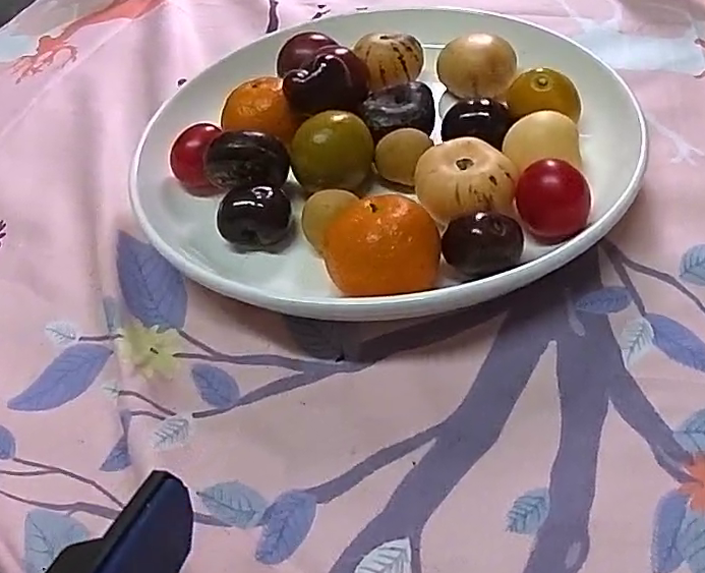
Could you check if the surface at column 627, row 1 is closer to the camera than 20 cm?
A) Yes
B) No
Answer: B
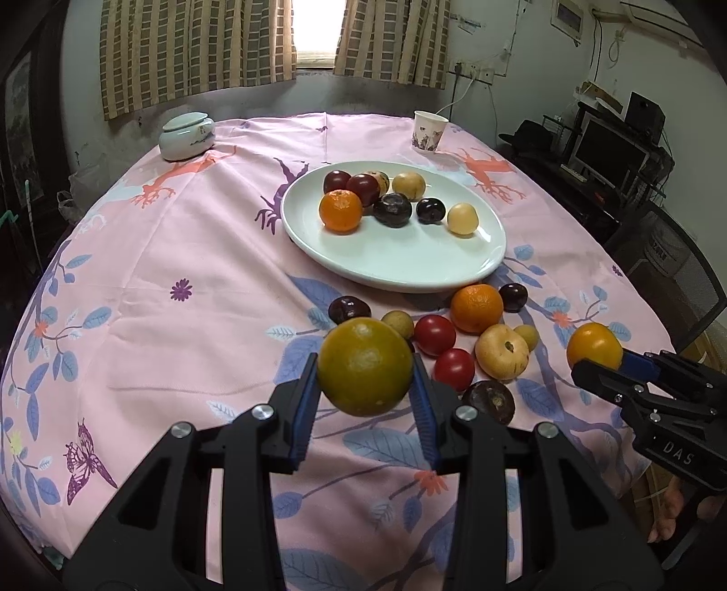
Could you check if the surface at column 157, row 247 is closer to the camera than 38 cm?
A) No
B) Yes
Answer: B
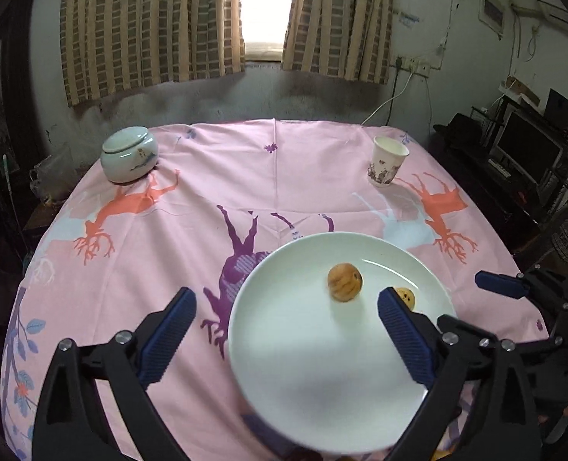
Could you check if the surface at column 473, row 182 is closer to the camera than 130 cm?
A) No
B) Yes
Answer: B
